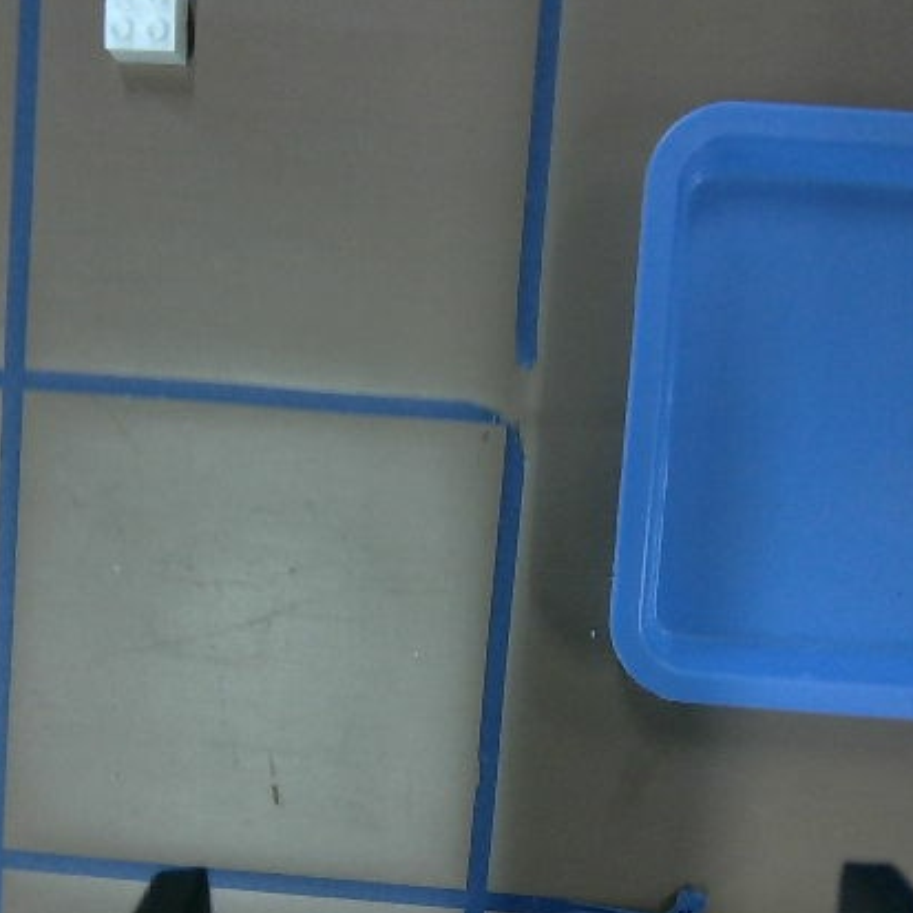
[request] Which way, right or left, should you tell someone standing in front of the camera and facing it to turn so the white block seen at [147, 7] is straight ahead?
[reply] Right
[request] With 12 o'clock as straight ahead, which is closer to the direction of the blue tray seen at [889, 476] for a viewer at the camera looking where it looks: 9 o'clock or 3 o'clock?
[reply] 3 o'clock
